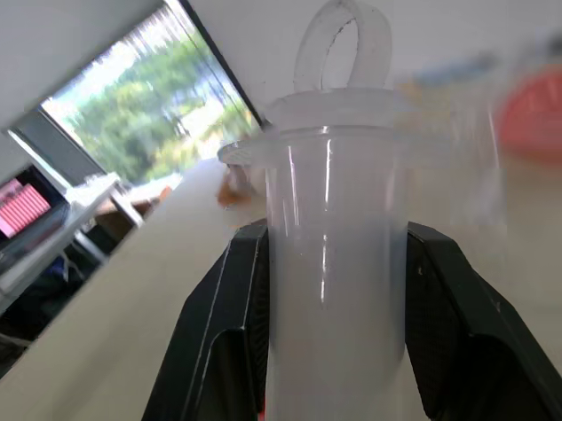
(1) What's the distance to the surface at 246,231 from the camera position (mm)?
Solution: Approximately 86 mm
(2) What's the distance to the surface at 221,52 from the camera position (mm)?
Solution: Approximately 804 mm
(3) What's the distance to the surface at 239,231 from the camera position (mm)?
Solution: Approximately 87 mm
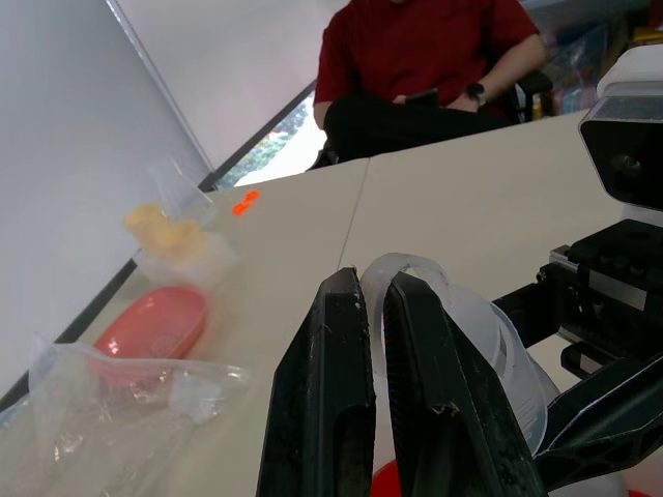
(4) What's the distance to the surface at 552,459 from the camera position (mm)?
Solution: Approximately 95 mm
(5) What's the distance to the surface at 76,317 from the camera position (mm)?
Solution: Approximately 698 mm
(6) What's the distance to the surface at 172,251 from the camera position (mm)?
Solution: Approximately 533 mm
